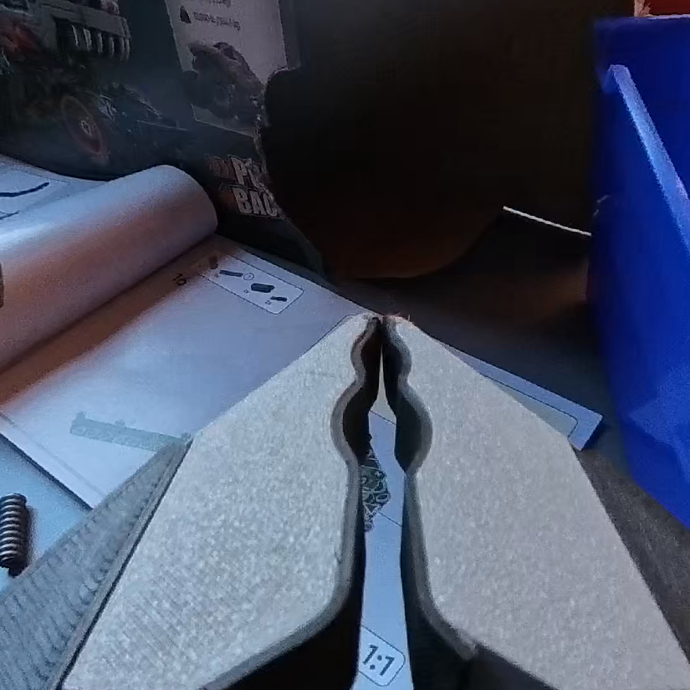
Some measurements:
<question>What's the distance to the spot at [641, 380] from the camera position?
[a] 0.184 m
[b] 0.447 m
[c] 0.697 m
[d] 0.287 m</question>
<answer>a</answer>
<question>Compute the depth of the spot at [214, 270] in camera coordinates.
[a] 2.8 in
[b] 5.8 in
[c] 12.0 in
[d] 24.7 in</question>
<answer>c</answer>
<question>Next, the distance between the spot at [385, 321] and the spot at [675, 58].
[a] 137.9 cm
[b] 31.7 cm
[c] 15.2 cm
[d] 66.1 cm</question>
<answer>c</answer>
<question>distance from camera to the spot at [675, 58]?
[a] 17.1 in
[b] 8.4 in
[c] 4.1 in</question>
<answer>b</answer>
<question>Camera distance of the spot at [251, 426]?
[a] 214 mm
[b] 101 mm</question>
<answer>b</answer>
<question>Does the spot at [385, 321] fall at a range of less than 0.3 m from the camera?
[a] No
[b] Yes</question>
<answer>b</answer>
